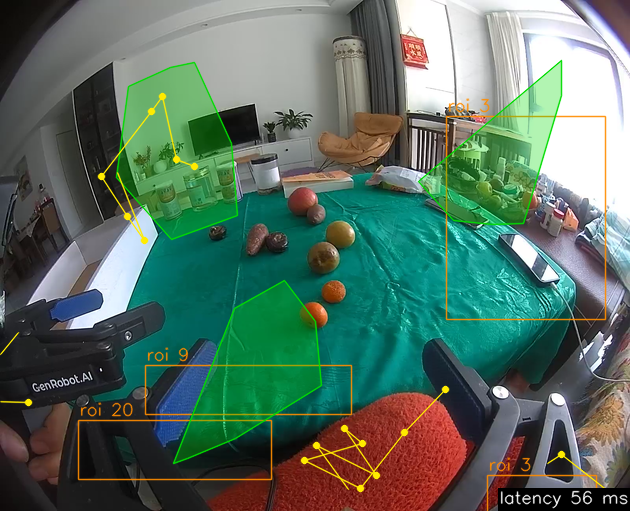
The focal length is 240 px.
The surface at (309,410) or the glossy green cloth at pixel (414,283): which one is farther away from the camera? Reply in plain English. The glossy green cloth at pixel (414,283) is the more distant one.
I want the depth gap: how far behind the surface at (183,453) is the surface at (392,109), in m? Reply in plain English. Around 1.95 meters, I think.
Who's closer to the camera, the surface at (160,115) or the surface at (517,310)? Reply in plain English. Should be the surface at (517,310).
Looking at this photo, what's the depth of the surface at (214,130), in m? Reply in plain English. Roughly 2.43 meters from the viewpoint.
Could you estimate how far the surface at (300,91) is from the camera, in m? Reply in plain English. I'd say 2.42 meters.
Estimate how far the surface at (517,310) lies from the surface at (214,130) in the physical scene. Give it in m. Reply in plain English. 3.22 meters or so.
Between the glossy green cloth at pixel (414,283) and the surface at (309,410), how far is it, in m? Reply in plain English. Roughly 0.23 meters.
